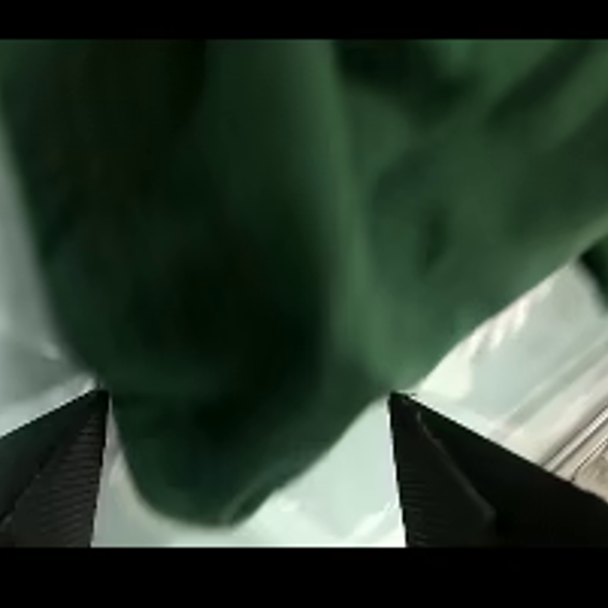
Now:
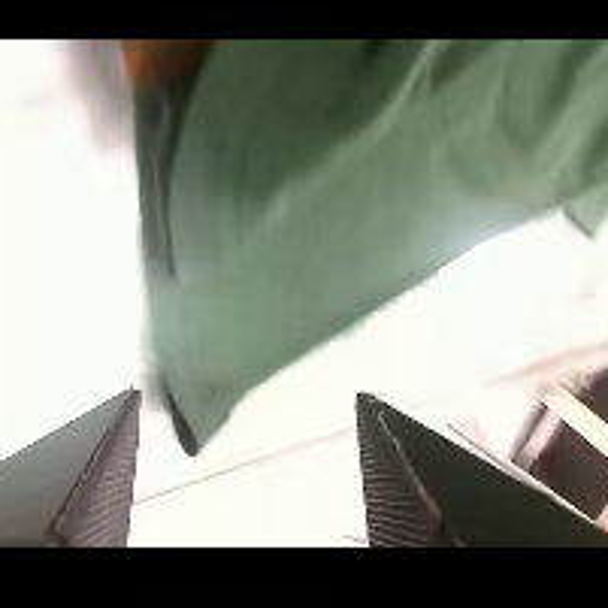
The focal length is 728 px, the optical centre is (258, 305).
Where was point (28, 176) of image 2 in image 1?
out of view
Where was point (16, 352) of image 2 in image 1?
out of view
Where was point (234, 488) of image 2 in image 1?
out of view
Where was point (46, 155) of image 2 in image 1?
out of view
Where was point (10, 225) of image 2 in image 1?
out of view
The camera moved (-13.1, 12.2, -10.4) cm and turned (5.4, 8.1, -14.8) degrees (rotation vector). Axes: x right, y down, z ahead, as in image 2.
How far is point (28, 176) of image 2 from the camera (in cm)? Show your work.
Same point in image 1: out of view, so can't triangulate
Estimated depth ≈ 19.5 cm
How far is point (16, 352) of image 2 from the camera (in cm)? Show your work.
Same point in image 1: out of view, so can't triangulate
Estimated depth ≈ 22.1 cm
